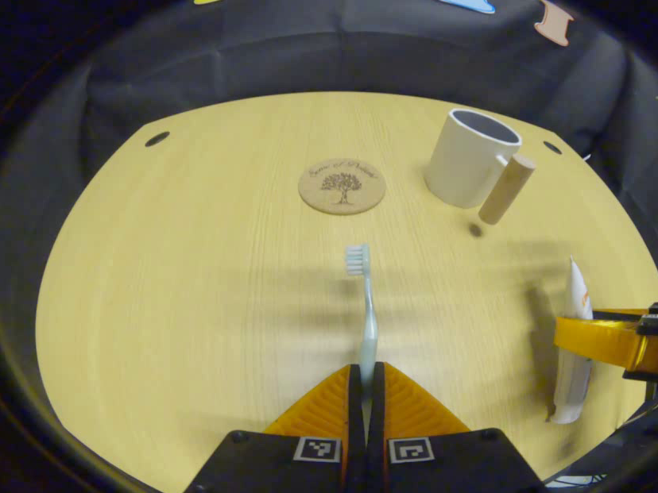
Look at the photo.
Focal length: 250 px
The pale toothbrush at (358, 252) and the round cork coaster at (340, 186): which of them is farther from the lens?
the round cork coaster
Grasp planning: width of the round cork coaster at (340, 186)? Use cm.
approximately 9.1 cm
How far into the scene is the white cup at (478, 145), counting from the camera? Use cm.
approximately 19.6 cm
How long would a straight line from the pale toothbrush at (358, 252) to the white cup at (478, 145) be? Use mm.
approximately 167 mm
